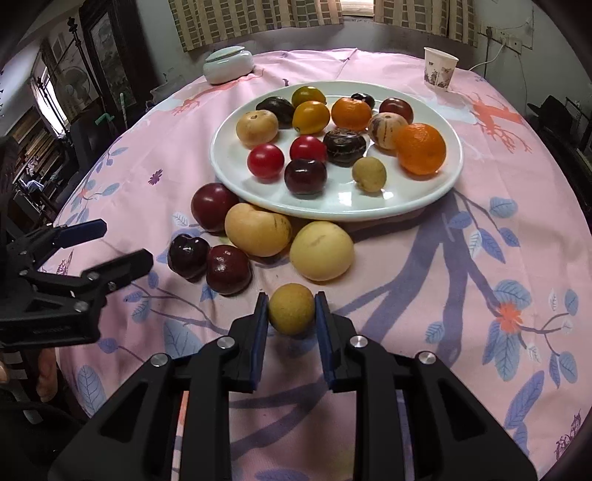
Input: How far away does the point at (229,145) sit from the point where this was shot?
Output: Looking through the camera, the point at (229,145) is about 22 cm away.
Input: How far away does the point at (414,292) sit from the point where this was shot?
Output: Looking through the camera, the point at (414,292) is about 13 cm away.
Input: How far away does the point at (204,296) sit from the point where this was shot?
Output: Looking through the camera, the point at (204,296) is about 15 cm away.
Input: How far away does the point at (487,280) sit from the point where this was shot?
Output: Looking through the camera, the point at (487,280) is about 12 cm away.
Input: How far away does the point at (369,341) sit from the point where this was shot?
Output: Looking through the camera, the point at (369,341) is about 8 cm away.
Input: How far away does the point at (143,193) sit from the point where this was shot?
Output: Looking through the camera, the point at (143,193) is about 24 cm away.
